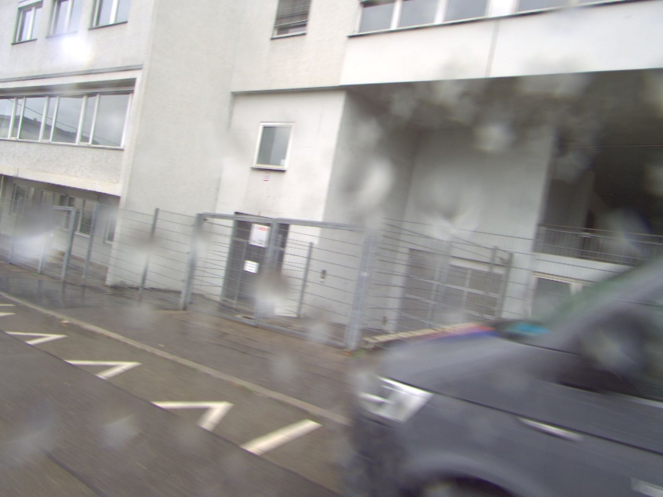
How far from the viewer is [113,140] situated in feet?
72.9

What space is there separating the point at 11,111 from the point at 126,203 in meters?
11.7

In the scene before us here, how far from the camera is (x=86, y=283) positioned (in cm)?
1117

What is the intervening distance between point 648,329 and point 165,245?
45.0 ft

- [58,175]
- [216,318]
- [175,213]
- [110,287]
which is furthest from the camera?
[58,175]

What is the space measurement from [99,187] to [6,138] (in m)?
12.7

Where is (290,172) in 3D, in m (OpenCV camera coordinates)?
(-1.27, -2.28, 12.75)

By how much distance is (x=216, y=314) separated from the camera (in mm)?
8460

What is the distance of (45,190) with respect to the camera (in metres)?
19.8

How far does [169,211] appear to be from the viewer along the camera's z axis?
13346 mm

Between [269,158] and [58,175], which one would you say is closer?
[269,158]

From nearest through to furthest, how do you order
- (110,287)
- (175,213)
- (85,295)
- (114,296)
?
(114,296) < (85,295) < (110,287) < (175,213)

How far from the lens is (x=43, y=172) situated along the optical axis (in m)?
16.1

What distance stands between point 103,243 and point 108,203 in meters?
1.60

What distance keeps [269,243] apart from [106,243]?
39.2ft

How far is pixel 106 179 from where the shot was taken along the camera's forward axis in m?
13.8

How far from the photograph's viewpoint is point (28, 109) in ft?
64.9

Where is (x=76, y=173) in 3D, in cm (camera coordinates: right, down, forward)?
(-916, -258, 1481)

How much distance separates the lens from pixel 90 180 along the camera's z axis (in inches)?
566

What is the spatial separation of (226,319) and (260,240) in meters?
1.77

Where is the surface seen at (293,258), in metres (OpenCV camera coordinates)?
(-1.16, 0.29, 12.33)

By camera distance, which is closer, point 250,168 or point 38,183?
point 250,168
